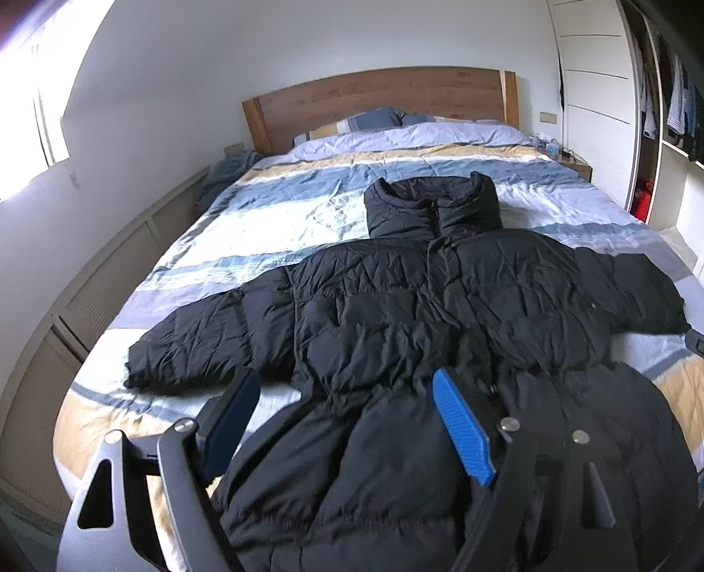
Input: distance from the headboard @ (378,100) to the spot at (317,387)? Give it in inches. Leave out the unit.
Output: 69.6
Input: How far does the camera sit from the headboard @ (378,100)? Give it in inches. Leave out the unit.
Output: 57.4
Input: Compute the depth of the spot at (474,325) in camera coordinates. Give it in inches. Leave out the unit.
Output: 13.4
Input: In this picture, how far from the camera is the spot at (234,192)? Give it in inches. Leave out the unit.
Output: 45.6
Input: What's the z-distance of the spot at (405,147) from the camera? Give it in inches. Leave out the unit.
Output: 51.0
Input: So how far is the spot at (430,462) from the spot at (336,147)? Give it in inches. Leave out the unit.
Output: 58.8
Input: How far away does the spot at (317,387) sit from the point where this was shot? Give it in inches. Leave out the unit.
Output: 11.5
